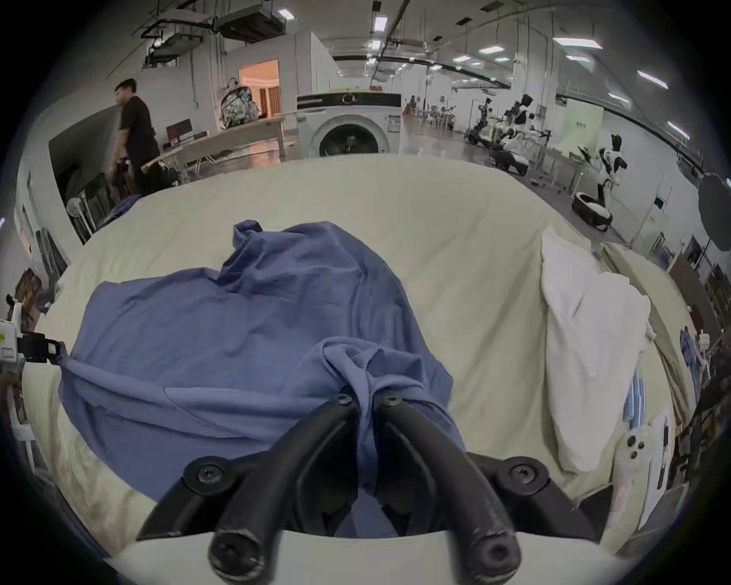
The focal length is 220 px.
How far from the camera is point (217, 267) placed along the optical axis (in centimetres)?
27.2

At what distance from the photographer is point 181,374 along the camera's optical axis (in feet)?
0.466

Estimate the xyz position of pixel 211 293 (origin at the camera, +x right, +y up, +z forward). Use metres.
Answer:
(-0.196, -0.001, 0.233)

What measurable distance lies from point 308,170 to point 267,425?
0.616 m

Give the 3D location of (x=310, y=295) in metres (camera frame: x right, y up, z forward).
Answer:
(-0.057, -0.003, 0.222)

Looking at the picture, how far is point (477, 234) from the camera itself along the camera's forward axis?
32.9 centimetres

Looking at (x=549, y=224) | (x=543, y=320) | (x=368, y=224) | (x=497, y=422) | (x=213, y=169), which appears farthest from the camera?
(x=213, y=169)

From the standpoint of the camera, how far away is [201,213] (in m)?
0.405

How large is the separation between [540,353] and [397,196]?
0.370 meters

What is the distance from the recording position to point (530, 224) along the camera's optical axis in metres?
0.376

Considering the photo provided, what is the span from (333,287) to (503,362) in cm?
19.5

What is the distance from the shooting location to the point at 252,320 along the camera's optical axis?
0.206 metres

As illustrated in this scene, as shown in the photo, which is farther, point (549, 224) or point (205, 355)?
point (549, 224)

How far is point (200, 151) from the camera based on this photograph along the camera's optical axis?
2.699ft

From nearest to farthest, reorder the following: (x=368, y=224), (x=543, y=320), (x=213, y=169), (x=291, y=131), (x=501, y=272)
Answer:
(x=543, y=320) < (x=501, y=272) < (x=368, y=224) < (x=291, y=131) < (x=213, y=169)

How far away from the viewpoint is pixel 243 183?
52.1cm

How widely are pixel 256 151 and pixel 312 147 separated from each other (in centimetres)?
369.9

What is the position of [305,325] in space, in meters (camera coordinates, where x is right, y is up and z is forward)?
(-0.054, -0.030, 0.190)

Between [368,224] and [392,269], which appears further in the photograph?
[368,224]

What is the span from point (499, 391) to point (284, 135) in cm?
144.3

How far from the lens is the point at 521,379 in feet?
0.558

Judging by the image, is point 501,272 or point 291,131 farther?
point 291,131

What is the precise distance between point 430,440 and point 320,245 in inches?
9.11
